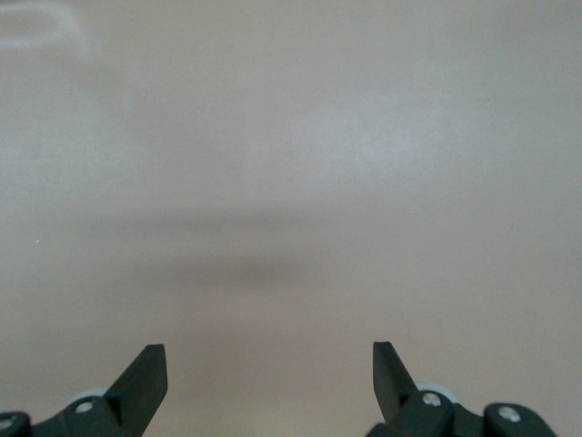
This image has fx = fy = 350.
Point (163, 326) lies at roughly 27 inches from the camera.
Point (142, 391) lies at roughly 5 inches from the camera.
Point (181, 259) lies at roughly 26 inches from the camera.
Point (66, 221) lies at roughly 26 inches from the camera.
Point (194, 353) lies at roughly 27 inches from the camera.
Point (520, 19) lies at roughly 22 inches from the camera.
